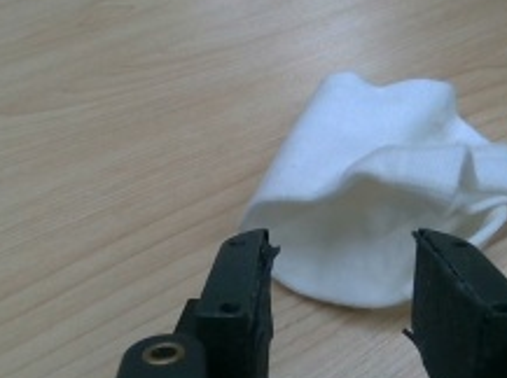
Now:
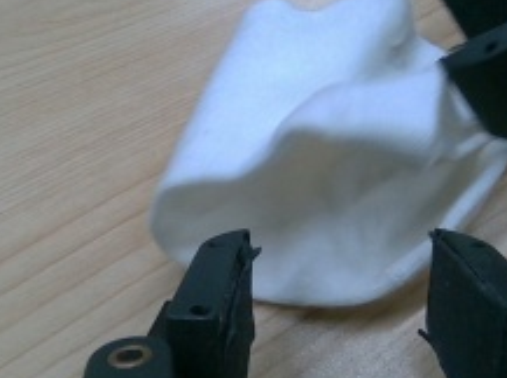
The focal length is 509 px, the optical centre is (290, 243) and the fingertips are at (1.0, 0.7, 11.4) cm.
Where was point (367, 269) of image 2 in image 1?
[384, 284]
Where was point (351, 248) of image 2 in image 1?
[376, 268]
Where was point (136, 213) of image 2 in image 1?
[198, 222]
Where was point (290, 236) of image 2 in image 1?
[336, 253]
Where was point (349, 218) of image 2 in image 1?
[378, 246]
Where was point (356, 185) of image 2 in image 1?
[387, 224]
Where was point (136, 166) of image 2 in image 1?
[198, 187]
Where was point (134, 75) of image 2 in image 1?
[195, 116]
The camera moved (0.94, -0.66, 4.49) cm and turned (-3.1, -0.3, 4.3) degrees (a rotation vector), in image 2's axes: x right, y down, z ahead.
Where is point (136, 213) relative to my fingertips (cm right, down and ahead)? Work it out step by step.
In image 1: (198, 222)
Lens distortion: small
With the camera's turn undone = (198, 222) rotated by (3.1, 0.3, -4.3) degrees = (198, 201)
Shift in x = 198 - 136 = 62 px
Pixels from centre = 198 - 290 = -92 px
Depth = (focal length * move right - pixels from centre * move ahead) / shift = (509 * 0.94 - (-92) * 4.49) / 62 = (478.46 - (-413.08)) / 62 = 891.54 / 62 = 14.4 cm
Right of the camera = (x - centre x) * depth / focal length = (136 - 290) * 14.4 / 509 = -4.4 cm
Down from the camera = (y - centre y) * depth / focal length = (213 - 243) * 14.4 / 509 = -0.8 cm
Offset = (right, down, depth) - fingertips = (-4.4, -0.8, 14.4) - (1.0, 0.7, 11.4) = (-5.4, -1.5, 3.0) cm
Between the fingers? no
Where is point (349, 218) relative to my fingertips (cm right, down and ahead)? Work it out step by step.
In image 1: (378, 246)
Lens distortion: too large to triangulate
Depth by eye ≈ 11.7 cm
Right of the camera = (x - centre x) * depth / focal length = (349 - 290) * 11.7 / 509 = 1.4 cm
Down from the camera = (y - centre y) * depth / focal length = (218 - 243) * 11.7 / 509 = -0.6 cm
Offset = (right, down, depth) - fingertips = (1.4, -0.6, 11.7) - (1.0, 0.7, 11.4) = (0.4, -1.3, 0.3) cm
Between the fingers? maybe
